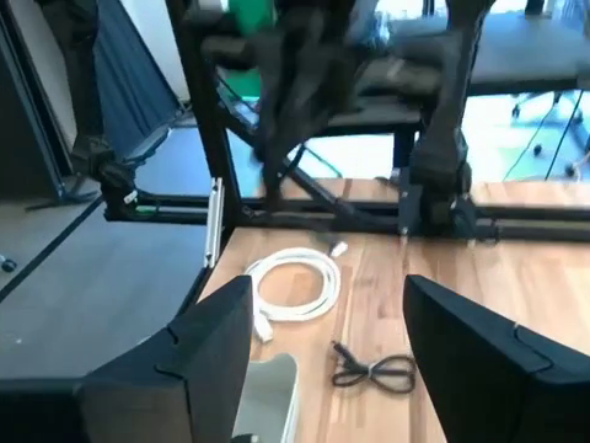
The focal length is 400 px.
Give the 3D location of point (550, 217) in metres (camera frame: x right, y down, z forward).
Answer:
(0.431, -0.007, 0.668)

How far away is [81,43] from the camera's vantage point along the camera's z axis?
61.9cm

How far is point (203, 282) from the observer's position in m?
0.65

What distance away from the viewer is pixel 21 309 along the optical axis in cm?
186.9

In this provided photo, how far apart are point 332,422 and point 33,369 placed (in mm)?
1611

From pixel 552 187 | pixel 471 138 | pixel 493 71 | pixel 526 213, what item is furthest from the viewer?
pixel 471 138

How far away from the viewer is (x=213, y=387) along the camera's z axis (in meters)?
0.07

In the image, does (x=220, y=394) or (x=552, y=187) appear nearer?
(x=220, y=394)

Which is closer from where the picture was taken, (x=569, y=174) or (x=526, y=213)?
(x=526, y=213)

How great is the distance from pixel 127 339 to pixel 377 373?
56.63 inches

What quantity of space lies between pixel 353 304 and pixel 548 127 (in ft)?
9.41

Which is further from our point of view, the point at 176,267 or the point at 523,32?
the point at 176,267

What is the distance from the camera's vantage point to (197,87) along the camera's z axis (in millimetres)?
599

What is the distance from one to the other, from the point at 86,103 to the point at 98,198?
217.6cm

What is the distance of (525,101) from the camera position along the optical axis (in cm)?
312.2

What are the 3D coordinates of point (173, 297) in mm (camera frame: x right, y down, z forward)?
(-550, 343, 1811)

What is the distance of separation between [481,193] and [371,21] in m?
0.58

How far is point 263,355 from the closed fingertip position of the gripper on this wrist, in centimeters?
45.1

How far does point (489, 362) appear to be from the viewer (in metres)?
0.07

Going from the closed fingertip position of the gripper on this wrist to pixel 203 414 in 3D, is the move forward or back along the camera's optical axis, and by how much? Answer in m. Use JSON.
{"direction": "back", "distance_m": 0.042}

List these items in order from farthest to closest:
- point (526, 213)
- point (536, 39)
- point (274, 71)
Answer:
point (536, 39), point (526, 213), point (274, 71)

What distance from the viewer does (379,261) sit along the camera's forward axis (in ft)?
2.12

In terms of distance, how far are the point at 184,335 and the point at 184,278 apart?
191.6 centimetres

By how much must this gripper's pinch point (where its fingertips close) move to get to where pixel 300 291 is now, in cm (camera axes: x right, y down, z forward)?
(-0.2, 8.8, 50.2)

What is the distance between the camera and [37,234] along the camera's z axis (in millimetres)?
2358

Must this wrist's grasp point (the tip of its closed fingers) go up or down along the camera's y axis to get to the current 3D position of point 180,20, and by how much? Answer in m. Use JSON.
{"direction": "up", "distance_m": 0.293}

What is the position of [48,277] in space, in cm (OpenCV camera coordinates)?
(-126.3, 28.7, 203.2)
